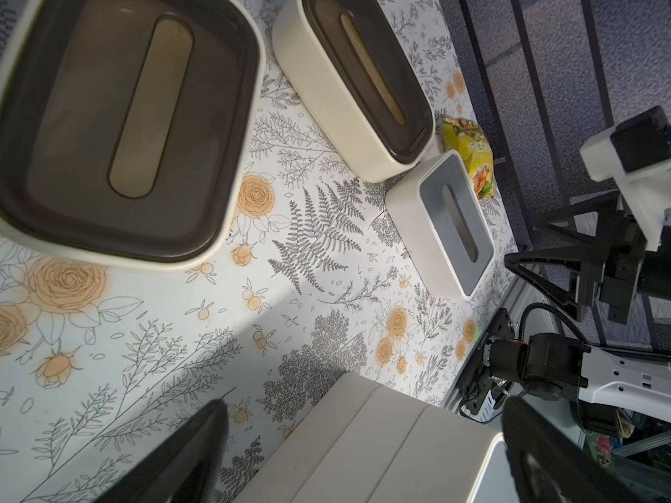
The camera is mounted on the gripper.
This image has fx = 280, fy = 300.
> I'd like to know the vertical offset, gripper frame, from my fingers' line to the grey lid seen at (x=112, y=154). Answer in centimetres. Roughly is fine. Answer in a sentence.
To bring the jaws onto the grey lid seen at (x=112, y=154) vertically in the wrist view, the gripper should travel 6 cm up.
> How big is the sideways gap from the hand to the floral cloth seen at (x=93, y=353), and which way in centimetres? Roughly is fine. Answer in a sentence.
Measured sideways from the fingers, the position of the floral cloth seen at (x=93, y=353) is 19 cm to the left.
> With 7 cm more along my pointing direction, would I still be short of the grey lid seen at (x=112, y=154)?
yes
> The grey lid seen at (x=112, y=154), left or right of the fingertips, and how much in centimetres? Roughly is fine. Answer in a sentence.
The TCP must translate sideways to align with the grey lid seen at (x=112, y=154), by 15 cm to the left.
